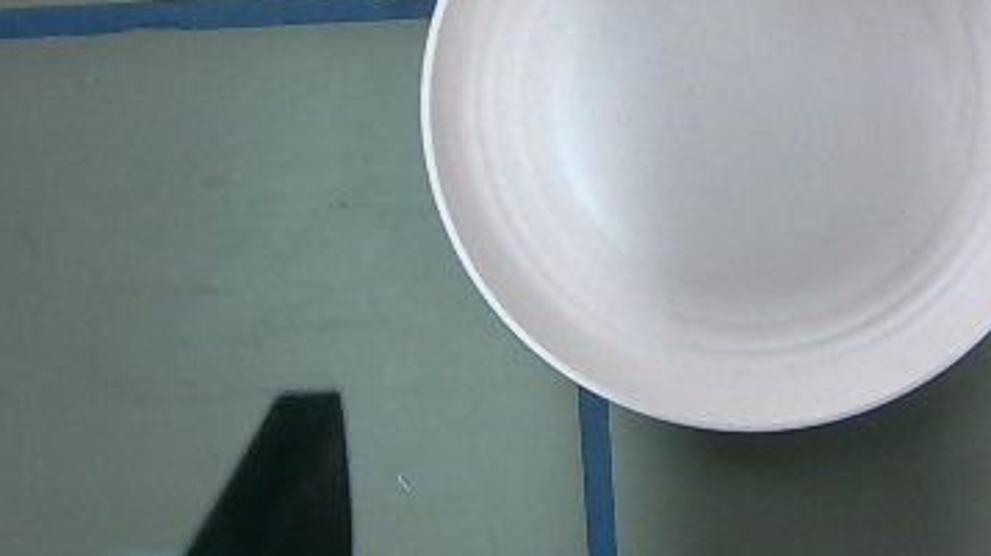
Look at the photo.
If the gripper moves 20 centimetres in the direction it points, is it still short of the plate at (757, 67), or not? yes
Tell me the horizontal and vertical moves to align the end effector with the plate at (757, 67). [cm] A rough figure will do. Write numbers in words. right: two centimetres, up: zero centimetres
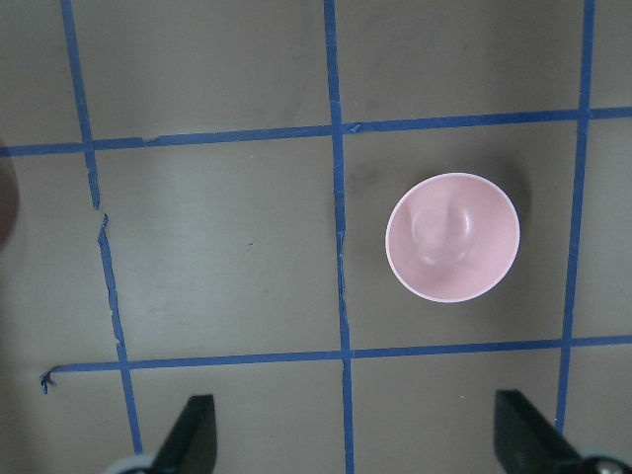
If the gripper moves 10 centimetres in the direction it points, is it still short of the bowl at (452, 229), or not? yes
Tell me the horizontal and vertical moves to align the end effector with the bowl. [cm] A rough figure will do. Write numbers in words. right: twelve centimetres, up: four centimetres
